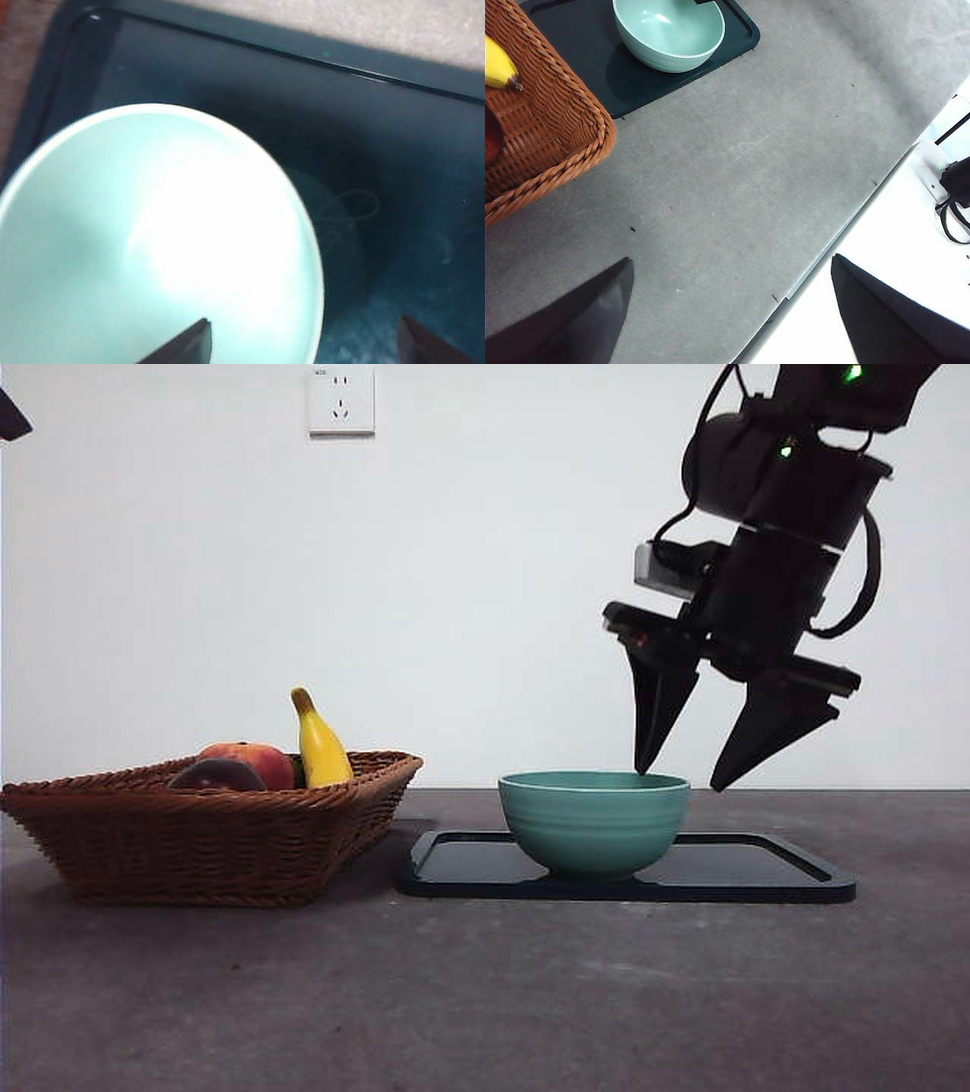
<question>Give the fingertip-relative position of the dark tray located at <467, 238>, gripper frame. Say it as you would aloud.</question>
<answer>right by six centimetres, up by one centimetre and forward by five centimetres</answer>
